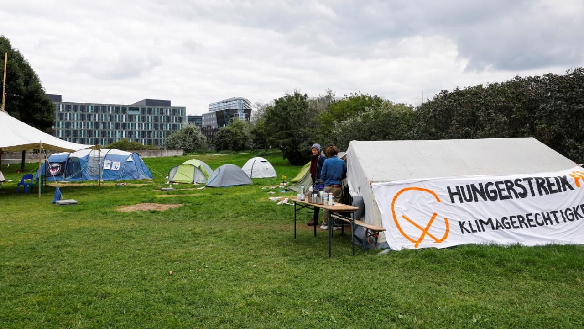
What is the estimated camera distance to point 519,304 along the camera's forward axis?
3842 millimetres

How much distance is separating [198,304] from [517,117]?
12.7 m

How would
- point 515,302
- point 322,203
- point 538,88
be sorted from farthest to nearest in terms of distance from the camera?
point 538,88
point 322,203
point 515,302

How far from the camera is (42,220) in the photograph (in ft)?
29.1

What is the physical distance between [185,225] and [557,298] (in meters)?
6.64

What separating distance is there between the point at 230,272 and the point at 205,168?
579 inches

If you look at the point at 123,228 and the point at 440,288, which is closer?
the point at 440,288

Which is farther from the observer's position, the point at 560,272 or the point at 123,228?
the point at 123,228

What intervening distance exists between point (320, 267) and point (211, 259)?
5.19 feet

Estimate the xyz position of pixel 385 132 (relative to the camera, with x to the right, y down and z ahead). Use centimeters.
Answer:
(482, -164, 2012)

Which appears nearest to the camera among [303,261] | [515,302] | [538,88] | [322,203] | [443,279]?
[515,302]

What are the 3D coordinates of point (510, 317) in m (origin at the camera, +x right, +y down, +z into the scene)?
(2.00, 1.40, 3.57)

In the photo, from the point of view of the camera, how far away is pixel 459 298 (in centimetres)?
399

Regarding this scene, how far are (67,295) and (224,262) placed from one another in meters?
1.93

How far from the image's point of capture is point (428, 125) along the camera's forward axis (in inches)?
657

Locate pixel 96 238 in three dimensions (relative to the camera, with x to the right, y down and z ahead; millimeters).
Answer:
(-3487, 1314, 6945)

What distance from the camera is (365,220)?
267 inches

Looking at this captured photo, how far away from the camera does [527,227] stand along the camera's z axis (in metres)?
6.38

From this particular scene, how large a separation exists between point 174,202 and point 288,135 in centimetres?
2180

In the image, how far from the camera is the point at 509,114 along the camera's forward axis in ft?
45.3

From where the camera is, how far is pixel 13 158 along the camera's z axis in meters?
31.2

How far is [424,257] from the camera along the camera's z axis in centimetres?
552

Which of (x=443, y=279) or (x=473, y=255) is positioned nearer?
(x=443, y=279)
